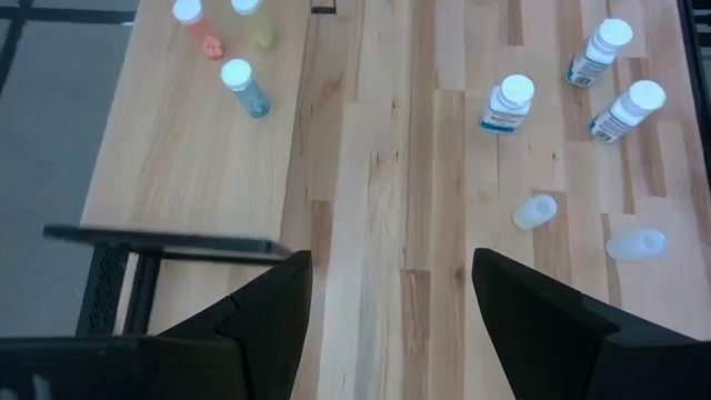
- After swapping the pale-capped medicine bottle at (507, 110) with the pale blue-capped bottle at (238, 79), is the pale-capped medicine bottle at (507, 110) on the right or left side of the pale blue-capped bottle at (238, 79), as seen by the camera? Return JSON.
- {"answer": "left"}
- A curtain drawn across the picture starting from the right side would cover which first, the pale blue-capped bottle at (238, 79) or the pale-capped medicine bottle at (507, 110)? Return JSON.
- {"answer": "the pale-capped medicine bottle"}
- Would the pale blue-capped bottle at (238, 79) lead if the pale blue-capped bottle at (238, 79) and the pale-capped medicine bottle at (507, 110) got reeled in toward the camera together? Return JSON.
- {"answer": "yes"}
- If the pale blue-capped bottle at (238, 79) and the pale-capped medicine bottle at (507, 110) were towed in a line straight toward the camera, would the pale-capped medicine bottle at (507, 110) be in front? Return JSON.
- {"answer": "no"}
